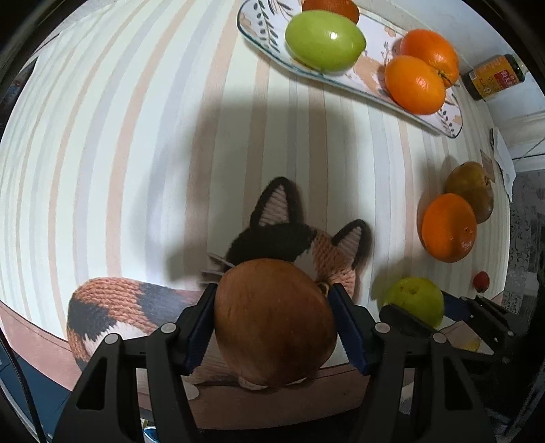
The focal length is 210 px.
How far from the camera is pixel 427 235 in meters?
0.144

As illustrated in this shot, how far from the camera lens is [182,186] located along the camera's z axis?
125 mm

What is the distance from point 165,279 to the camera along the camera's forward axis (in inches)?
4.86

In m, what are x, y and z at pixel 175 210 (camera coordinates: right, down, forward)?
(-0.064, -0.014, 0.124)

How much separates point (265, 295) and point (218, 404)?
0.137 metres

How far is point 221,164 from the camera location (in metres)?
0.130

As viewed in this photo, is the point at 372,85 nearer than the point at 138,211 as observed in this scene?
No

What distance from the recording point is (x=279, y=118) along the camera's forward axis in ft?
0.446

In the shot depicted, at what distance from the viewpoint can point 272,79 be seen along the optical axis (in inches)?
5.29

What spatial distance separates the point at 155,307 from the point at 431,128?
320 millimetres

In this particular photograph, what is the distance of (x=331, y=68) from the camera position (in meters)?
0.114

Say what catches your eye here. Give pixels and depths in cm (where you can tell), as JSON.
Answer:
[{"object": "reddish-brown apple", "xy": [274, 320], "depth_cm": 8.1}, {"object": "striped tablecloth", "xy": [119, 153], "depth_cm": 11.4}, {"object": "green apple", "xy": [324, 41]}, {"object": "knitted cat mat", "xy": [282, 232], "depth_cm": 13.8}, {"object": "partly hidden reddish fruit", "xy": [330, 6]}, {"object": "orange label", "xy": [493, 77]}]

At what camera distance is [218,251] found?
5.13 inches

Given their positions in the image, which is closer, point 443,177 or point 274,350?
point 274,350

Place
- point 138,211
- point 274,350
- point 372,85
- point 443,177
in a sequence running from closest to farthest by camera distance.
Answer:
point 274,350
point 138,211
point 372,85
point 443,177

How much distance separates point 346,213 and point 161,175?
5.22 inches

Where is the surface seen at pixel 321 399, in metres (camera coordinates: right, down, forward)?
(0.046, 0.160, 0.148)

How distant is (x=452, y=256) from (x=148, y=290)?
23.8cm
